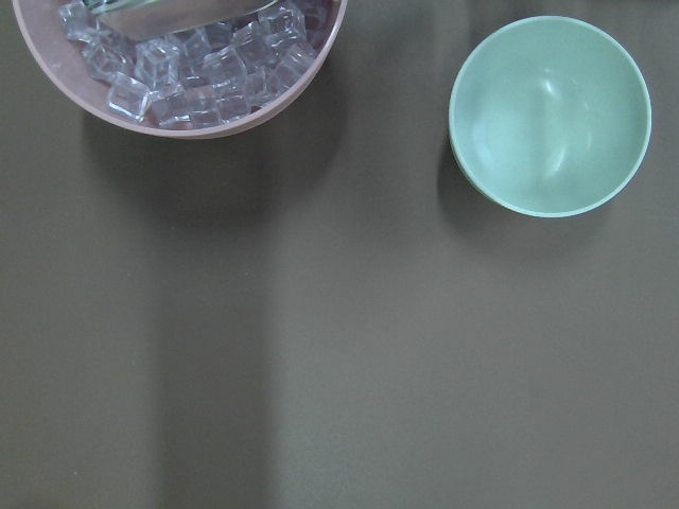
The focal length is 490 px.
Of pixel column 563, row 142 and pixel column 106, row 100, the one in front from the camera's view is pixel column 106, row 100.
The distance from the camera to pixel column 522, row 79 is 14.5 in.
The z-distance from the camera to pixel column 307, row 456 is 14.7 in.
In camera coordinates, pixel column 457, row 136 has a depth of 13.3 in.
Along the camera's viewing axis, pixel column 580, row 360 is 14.8 in out.
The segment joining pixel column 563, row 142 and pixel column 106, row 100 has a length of 12.7 in.
